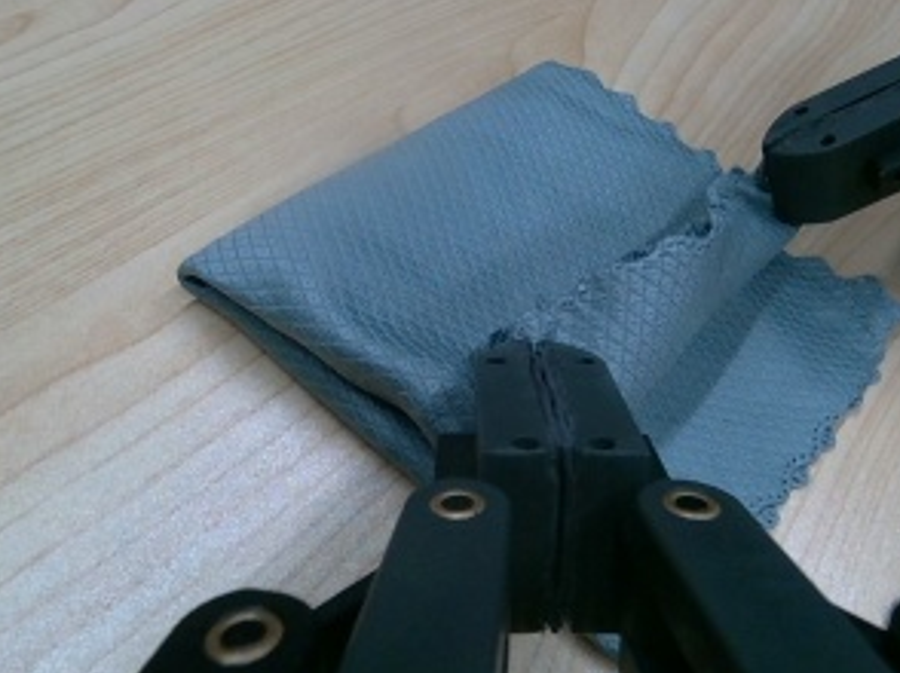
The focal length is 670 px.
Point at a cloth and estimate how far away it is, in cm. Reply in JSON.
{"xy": [537, 224], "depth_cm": 15.5}
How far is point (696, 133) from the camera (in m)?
0.21
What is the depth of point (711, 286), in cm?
13.6
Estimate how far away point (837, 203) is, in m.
0.15
